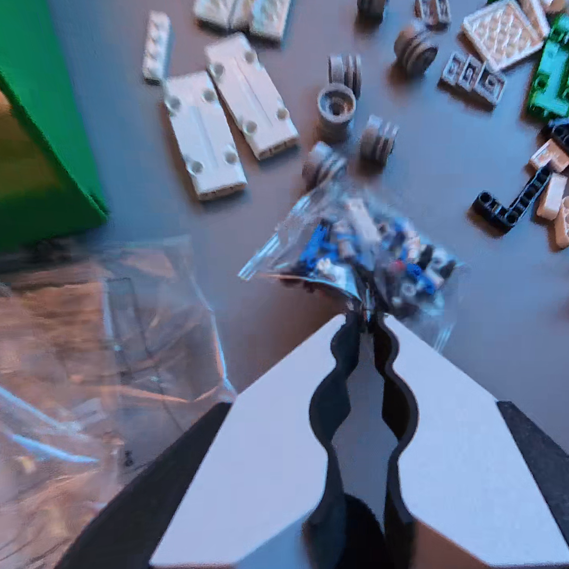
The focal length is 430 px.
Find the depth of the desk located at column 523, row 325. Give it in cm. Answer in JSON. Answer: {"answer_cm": 19.1}
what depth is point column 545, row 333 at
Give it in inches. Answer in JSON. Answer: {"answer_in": 7.4}
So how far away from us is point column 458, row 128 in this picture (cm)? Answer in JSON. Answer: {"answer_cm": 22.6}
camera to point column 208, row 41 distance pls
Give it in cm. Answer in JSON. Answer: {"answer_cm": 24.9}
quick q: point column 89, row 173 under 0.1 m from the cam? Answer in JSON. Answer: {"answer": false}
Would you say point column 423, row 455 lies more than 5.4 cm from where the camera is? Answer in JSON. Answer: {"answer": true}
